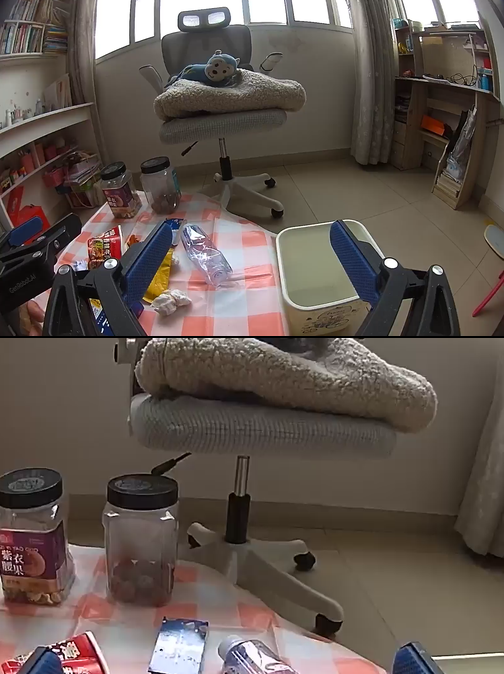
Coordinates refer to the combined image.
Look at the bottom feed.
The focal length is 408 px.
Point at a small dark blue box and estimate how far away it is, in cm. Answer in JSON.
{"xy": [179, 640], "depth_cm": 45.3}
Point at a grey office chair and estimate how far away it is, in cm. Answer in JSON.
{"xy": [257, 417], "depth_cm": 58.9}
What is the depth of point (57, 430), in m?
1.26
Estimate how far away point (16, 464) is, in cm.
128.3
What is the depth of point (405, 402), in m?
0.66
